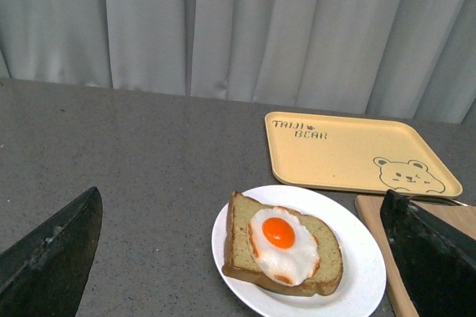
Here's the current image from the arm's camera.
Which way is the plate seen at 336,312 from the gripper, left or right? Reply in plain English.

Easy: right.

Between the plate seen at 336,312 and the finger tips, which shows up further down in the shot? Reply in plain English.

In the shot, the plate seen at 336,312 appears further down.

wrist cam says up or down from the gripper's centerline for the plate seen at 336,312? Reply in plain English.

Go down.

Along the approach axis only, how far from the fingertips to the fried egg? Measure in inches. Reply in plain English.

7.0 in ahead.

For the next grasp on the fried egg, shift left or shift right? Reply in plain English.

For the fried egg, it's right.

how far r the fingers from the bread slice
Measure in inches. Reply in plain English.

It measures 10.9 in.

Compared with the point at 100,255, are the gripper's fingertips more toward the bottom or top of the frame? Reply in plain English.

The gripper's fingertips are closer to the top edge than the point at 100,255.

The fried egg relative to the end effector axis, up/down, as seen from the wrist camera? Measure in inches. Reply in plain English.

Roughly 8.5 in down.

